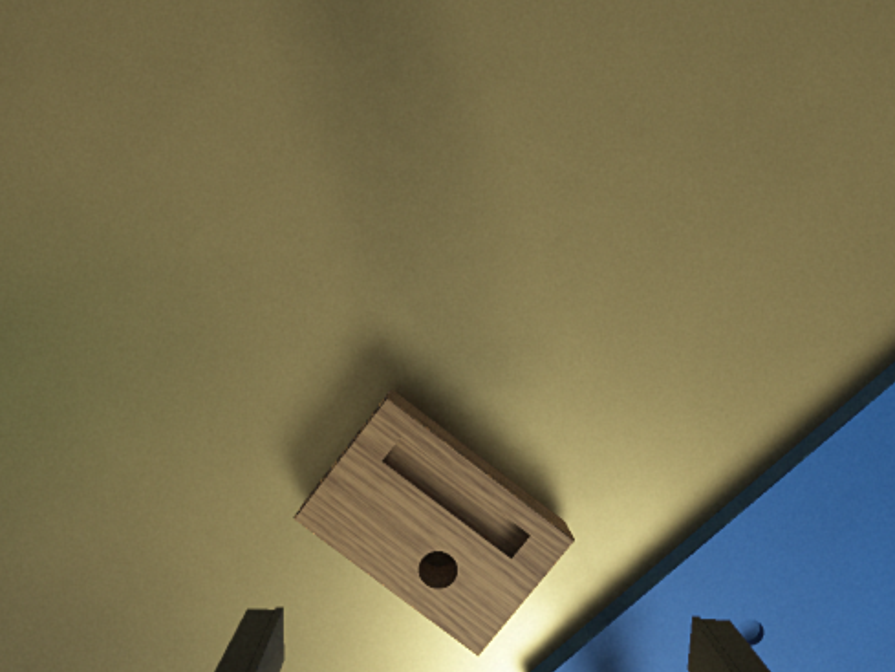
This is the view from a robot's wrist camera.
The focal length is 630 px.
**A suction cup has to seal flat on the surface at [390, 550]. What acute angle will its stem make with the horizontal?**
90 deg

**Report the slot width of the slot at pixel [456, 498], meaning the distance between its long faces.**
1.1 centimetres

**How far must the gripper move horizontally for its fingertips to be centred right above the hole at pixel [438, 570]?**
3.6 centimetres

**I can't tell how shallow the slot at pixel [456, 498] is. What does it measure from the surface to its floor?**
0.6 centimetres

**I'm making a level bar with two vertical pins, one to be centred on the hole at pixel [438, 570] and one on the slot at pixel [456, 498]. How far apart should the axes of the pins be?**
2.6 centimetres

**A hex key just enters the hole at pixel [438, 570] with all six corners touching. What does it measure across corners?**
1.3 centimetres

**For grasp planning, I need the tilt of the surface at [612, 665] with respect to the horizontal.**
0 deg

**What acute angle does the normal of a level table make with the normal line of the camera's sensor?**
4 deg

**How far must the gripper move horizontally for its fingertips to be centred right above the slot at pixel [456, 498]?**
1.1 centimetres

